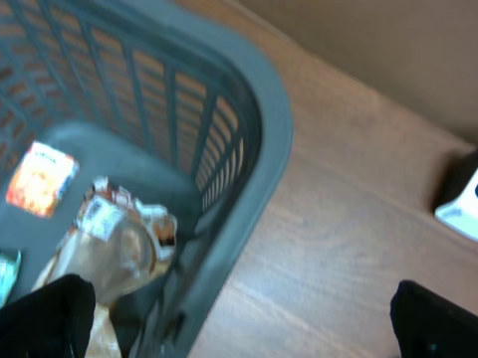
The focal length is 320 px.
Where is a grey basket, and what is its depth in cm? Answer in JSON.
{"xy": [116, 80], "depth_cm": 28.1}
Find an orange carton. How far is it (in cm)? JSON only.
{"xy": [47, 169], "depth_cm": 38.1}
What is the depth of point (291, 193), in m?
0.474
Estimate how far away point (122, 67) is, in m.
0.256
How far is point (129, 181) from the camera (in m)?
0.422
